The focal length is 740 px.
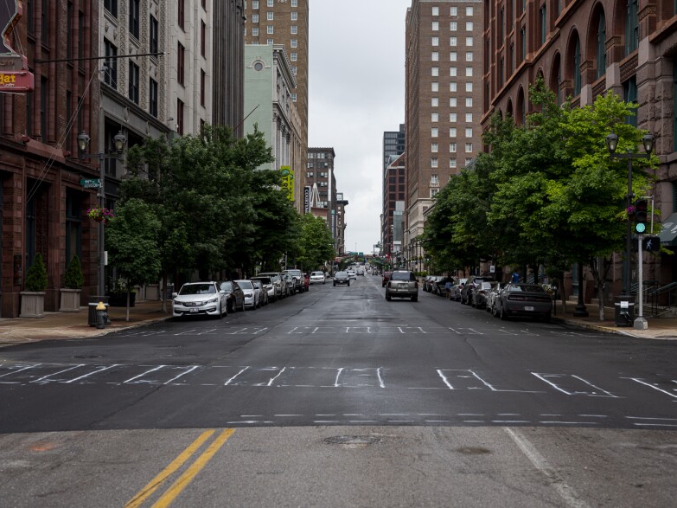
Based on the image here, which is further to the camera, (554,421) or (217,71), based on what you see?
(217,71)

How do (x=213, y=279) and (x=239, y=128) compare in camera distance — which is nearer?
(x=213, y=279)

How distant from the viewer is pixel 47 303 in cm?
3098

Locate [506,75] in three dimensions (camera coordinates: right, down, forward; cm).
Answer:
(1406, -1493, 6229)

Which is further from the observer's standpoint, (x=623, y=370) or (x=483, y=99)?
(x=483, y=99)

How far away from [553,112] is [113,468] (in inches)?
1076

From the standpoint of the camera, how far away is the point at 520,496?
5840 mm

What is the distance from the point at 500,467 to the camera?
6.72 m

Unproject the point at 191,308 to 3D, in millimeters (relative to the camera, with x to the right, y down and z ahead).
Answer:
(-5622, 2085, 28564)

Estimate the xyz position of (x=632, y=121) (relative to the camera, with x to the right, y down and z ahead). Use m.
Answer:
(14.33, -6.45, 36.16)

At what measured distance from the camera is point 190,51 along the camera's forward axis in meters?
51.6

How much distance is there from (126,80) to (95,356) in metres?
26.9

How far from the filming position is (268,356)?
622 inches

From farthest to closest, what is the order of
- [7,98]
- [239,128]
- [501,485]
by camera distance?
[239,128] → [7,98] → [501,485]

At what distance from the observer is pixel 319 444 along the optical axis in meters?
7.62

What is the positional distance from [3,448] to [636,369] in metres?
11.2

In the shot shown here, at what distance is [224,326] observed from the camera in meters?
25.4

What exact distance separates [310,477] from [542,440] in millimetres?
2793

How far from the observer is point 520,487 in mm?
6074

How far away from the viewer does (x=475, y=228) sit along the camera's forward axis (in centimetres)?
3849

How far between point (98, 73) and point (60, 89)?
13.1 feet

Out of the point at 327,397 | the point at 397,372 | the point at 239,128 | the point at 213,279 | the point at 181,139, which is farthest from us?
the point at 239,128

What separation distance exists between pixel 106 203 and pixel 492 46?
43.6m
